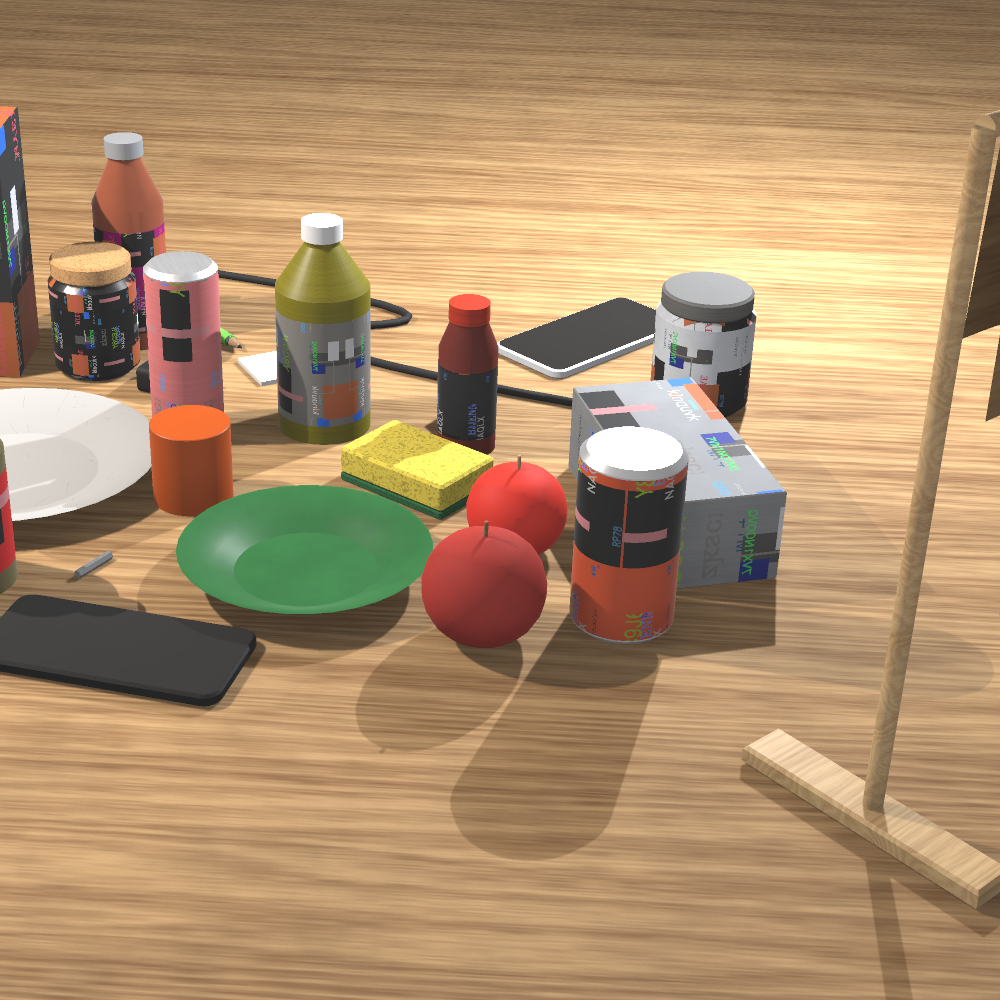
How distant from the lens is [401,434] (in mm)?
1321

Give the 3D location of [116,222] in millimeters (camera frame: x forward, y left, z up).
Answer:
(1443, 302, 218)

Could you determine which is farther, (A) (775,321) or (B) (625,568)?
(A) (775,321)

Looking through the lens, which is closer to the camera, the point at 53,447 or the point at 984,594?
the point at 984,594

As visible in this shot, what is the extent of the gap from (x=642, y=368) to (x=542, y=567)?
42.1 cm

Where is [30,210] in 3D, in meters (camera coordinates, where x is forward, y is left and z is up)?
(1.773, 0.454, 0.280)

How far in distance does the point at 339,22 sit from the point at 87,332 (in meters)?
1.140

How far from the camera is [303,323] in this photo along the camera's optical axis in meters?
1.316

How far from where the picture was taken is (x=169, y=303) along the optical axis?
1297 mm

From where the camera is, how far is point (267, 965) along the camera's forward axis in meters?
0.881

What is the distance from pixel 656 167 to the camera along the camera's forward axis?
195.1cm

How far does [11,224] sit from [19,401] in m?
0.141

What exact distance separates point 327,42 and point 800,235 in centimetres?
82.7

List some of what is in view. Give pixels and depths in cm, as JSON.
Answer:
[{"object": "phone", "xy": [122, 649], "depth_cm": 109.9}]

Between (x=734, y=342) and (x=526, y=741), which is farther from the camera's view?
(x=734, y=342)

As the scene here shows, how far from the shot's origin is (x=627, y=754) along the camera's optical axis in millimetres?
1039

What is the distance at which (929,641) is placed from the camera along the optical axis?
115.3 centimetres

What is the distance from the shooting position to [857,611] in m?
1.181
